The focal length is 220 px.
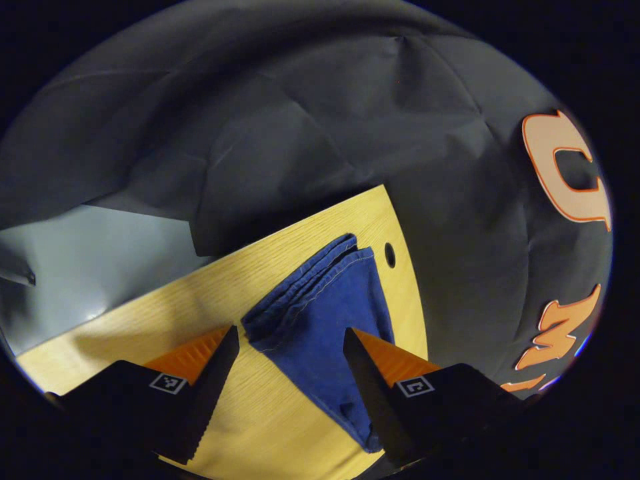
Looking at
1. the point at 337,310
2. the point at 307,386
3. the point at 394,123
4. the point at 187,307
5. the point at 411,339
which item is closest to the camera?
the point at 187,307

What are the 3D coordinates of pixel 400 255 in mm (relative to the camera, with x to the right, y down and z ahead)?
(209, 45, 525)

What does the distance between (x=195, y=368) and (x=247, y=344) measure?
10.1 cm

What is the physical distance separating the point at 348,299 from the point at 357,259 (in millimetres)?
70

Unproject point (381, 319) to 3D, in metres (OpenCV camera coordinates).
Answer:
(0.109, 0.152, 0.335)

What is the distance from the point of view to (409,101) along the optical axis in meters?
0.33

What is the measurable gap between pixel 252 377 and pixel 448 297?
57.7 centimetres

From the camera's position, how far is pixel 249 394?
5.91 inches

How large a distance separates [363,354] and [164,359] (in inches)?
4.51

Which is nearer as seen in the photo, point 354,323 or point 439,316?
point 354,323

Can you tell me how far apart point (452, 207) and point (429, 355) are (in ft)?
2.10

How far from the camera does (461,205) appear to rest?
417 mm

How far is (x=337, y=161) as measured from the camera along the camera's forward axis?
501 mm

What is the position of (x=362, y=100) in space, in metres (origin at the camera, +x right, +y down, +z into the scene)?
(0.095, -0.312, 0.332)

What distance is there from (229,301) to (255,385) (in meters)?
0.10

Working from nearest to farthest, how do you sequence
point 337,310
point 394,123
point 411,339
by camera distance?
point 337,310, point 394,123, point 411,339

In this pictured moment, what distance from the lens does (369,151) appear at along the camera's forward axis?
1.511 feet

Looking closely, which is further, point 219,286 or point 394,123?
point 394,123

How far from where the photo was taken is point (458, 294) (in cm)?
49.8

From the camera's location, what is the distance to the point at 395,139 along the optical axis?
409 millimetres

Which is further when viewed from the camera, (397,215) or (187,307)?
(397,215)

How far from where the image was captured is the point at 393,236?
0.51m

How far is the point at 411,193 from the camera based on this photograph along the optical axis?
491mm
